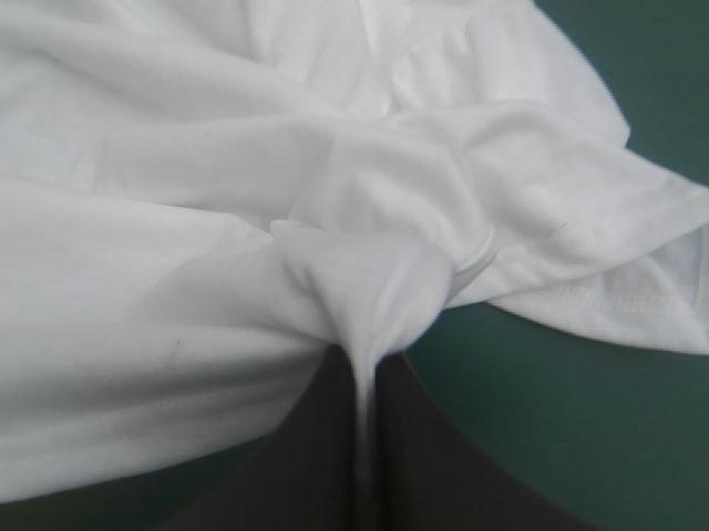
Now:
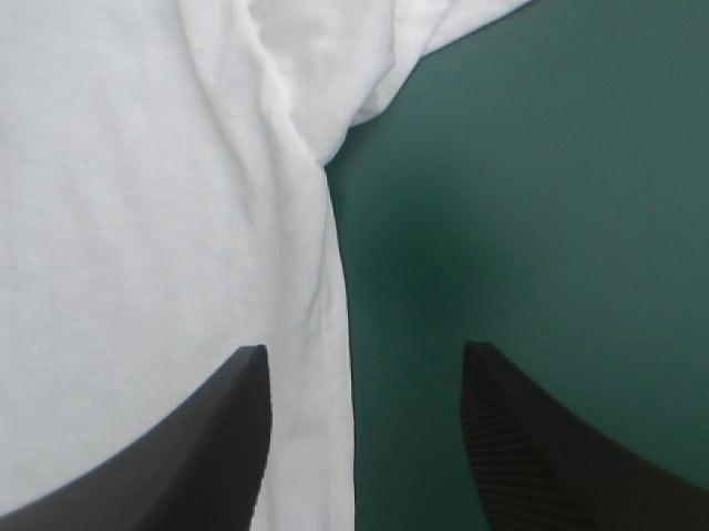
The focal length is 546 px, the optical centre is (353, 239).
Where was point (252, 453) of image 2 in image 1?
on the gripper
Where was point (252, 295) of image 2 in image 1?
out of view
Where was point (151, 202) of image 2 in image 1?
out of view
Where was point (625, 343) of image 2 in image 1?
out of view
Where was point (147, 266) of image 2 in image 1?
out of view
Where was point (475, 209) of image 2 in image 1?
out of view
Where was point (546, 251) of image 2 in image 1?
out of view
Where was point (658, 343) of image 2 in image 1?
out of view
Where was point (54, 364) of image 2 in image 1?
out of view
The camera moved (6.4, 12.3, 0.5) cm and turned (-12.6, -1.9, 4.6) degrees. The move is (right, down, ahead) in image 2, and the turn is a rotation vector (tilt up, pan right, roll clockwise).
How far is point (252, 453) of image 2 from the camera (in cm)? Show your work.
Same point in image 1: it moves with the camera, so can't triangulate
Depth by eye ≈ 10.5 cm
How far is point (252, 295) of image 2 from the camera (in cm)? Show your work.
Same point in image 1: out of view, so can't triangulate
Depth by eye ≈ 22.6 cm
